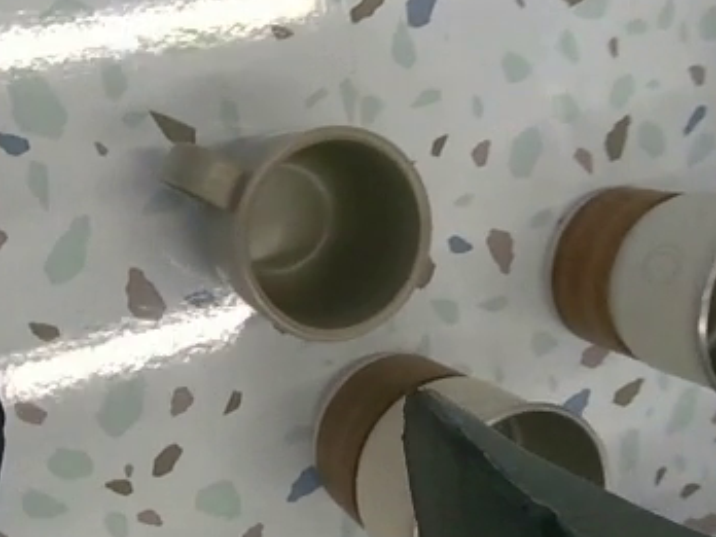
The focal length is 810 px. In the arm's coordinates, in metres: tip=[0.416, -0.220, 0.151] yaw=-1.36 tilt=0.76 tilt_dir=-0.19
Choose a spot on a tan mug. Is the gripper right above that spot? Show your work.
Tan mug: at (356, 426)
Spot straight below the gripper: (84, 282)
Error right in the picture: about 0.090 m
Error up in the picture: about -0.052 m
Picture right, in the arm's axes = (cos(yaw), sin(yaw)) = (cos(-1.36), sin(-1.36)) = (0.209, -0.978)
Picture up, in the arm's axes = (-sin(yaw), cos(yaw)) = (0.978, 0.209)
Move = error right * picture right + error up * picture up = 0.090 * (0.209, -0.978) + (-0.052) * (0.978, 0.209) = (-0.032, -0.099) m
Goal = tip + move = (0.416, -0.220) + (-0.032, -0.099) = (0.384, -0.319) m
Length of the move = sqrt((-0.032)^2 + (-0.099)^2) = 0.104 m
Lined up (within 0.02 m)? 0.104 >= 0.02, so no
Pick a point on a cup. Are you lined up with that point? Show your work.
Cup: at (321, 210)
Spot straight below the gripper: (84, 282)
Error right in the picture: about 0.084 m
Error up in the picture: about 0.024 m
Picture right, in the arm's axes = (cos(yaw), sin(yaw)) = (cos(-1.36), sin(-1.36)) = (0.209, -0.978)
Picture up, in the arm's axes = (-sin(yaw), cos(yaw)) = (0.978, 0.209)
Move = error right * picture right + error up * picture up = 0.084 * (0.209, -0.978) + 0.024 * (0.978, 0.209) = (0.041, -0.077) m
Goal = tip + move = (0.416, -0.220) + (0.041, -0.077) = (0.457, -0.297) m
Length of the move = sqrt(0.041^2 + (-0.077)^2) = 0.087 m
Lined up (within 0.02 m)? 0.087 >= 0.02, so no
